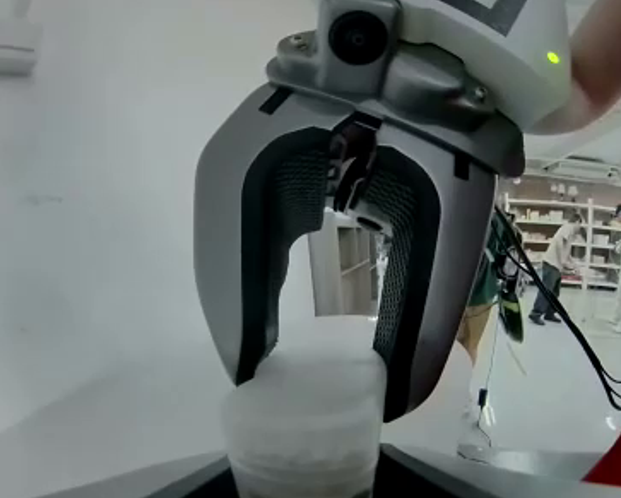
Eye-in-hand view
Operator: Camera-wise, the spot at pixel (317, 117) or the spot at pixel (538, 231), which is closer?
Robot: The spot at pixel (317, 117)
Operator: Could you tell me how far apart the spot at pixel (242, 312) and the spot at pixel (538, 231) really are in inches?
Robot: 245.1 in
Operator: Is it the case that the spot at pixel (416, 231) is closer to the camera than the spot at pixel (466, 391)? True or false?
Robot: True
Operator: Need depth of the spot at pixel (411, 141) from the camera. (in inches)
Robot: 4.5 in
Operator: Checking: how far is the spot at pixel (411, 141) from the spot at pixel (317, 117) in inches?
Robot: 1.7 in
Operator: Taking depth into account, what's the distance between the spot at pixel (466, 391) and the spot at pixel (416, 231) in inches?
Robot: 12.4 in
